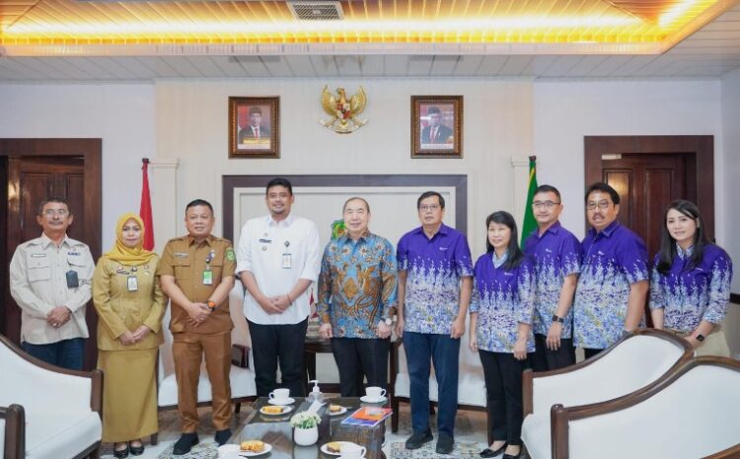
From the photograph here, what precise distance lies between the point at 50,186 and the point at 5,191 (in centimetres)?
35

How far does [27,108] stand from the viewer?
507 centimetres

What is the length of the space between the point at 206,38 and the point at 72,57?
0.95 meters

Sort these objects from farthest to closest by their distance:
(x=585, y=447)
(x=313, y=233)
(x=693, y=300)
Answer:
1. (x=313, y=233)
2. (x=693, y=300)
3. (x=585, y=447)

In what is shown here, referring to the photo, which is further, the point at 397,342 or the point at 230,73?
the point at 230,73

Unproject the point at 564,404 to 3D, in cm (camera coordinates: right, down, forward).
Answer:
(90, 80, 282)

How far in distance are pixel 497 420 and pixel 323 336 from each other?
3.58ft

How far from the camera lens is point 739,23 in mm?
3553

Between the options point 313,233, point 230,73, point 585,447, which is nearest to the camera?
point 585,447

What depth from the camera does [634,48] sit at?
4.30m

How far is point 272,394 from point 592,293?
1.68 m

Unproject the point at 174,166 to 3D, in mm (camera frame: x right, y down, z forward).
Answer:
(-1567, -505, 4906)

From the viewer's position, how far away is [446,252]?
3420 mm

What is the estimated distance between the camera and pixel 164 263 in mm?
3561

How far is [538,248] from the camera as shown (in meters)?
3.32

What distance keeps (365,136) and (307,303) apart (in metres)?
1.80

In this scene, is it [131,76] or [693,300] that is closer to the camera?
[693,300]

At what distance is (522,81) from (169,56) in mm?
2727

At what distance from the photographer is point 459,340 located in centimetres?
345

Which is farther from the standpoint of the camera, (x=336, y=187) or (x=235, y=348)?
(x=336, y=187)

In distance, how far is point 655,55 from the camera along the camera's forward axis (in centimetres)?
430

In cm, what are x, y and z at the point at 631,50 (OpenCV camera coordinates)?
(184, -125, 430)

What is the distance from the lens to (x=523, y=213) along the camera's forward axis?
487cm
